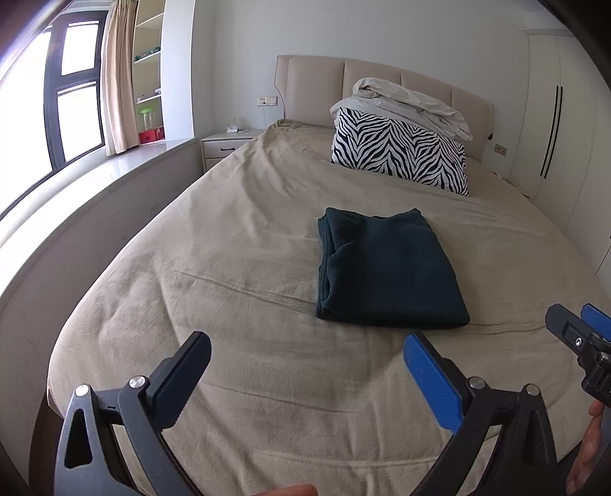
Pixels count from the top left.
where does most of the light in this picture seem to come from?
the window on the left
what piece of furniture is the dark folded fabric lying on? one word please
bed
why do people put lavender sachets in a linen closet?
to keep it smelling fresh and deter moths
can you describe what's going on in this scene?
this is a bedroom with a large bed under a beige cover, with a dark folded cloth in the middle and a zebra-print pillow near the headboard. there's a window with a curtain on the left and tall white cupboards on the right. black gripper parts with some blue pads show along the bottom and right edges.
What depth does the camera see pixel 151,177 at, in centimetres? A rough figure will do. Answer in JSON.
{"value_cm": 114}
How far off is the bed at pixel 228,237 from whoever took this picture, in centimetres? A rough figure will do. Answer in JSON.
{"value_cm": 41}
